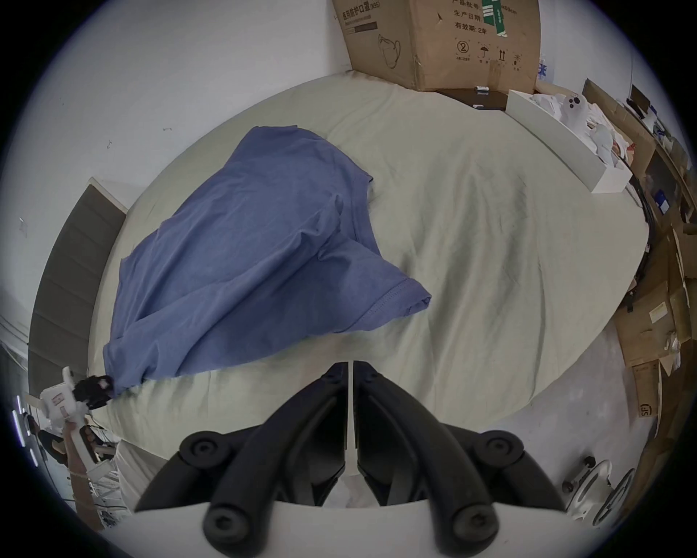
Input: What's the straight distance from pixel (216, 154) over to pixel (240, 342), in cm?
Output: It's about 55.8 centimetres.
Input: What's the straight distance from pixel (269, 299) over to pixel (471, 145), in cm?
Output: It's about 35.1 centimetres.
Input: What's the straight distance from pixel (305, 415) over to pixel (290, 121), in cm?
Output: It's about 54.8 centimetres.
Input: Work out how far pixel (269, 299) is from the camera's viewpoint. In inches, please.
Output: Close to 7.1 inches.
